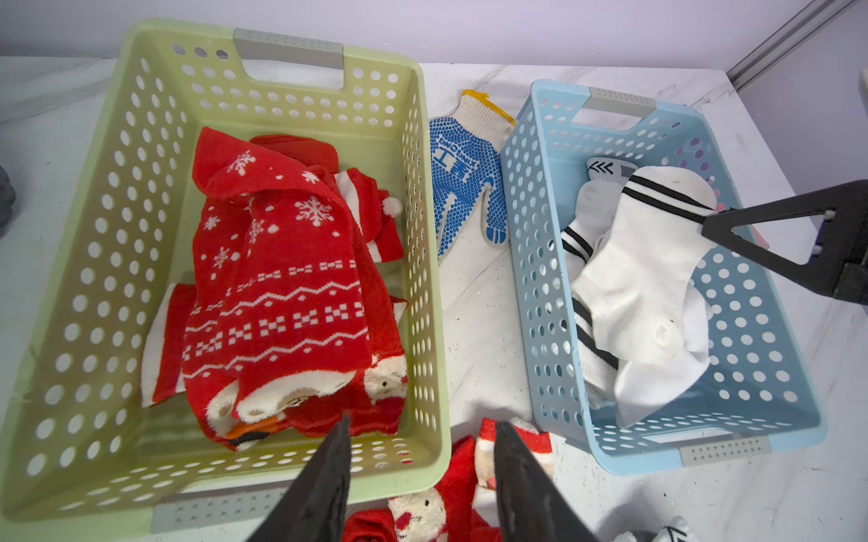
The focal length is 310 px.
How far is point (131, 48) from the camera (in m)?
0.206
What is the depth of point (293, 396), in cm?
16.8
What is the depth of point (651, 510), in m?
0.268
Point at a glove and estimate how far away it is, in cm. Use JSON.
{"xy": [468, 136], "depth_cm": 34.1}
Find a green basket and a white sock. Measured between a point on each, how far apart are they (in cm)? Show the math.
Green basket: at (97, 456), depth ≈ 17.8 cm
White sock: at (631, 285), depth ≈ 25.2 cm
Difference across the image ≈ 37.2 cm
Depth difference = 25.2 - 17.8 = 7.4 cm
Straight-line distance = √(difference across the image² + depth difference²) = √(37.2² + 7.4²) = 37.9 cm
